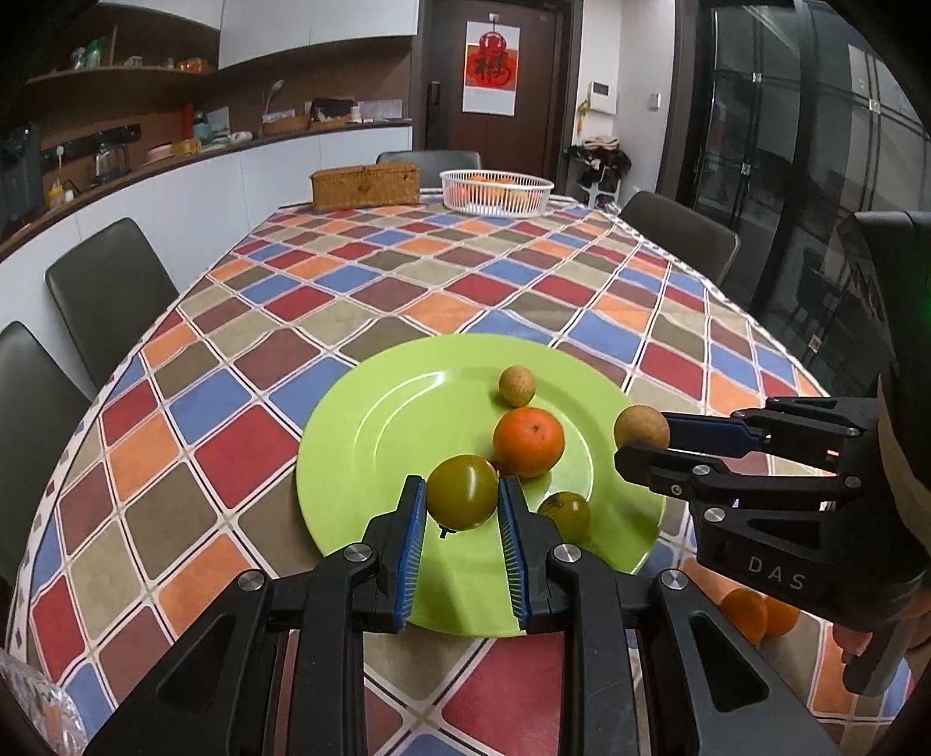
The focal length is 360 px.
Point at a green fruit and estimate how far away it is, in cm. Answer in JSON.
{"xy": [464, 484], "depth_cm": 11.7}
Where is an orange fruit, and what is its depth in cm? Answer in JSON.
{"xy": [528, 439], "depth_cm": 18.8}
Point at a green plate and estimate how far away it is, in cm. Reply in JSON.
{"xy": [422, 402], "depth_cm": 24.5}
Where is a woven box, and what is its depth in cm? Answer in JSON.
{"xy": [389, 182], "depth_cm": 70.3}
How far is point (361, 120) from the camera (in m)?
1.442
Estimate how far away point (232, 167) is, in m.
1.180
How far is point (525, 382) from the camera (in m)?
0.238
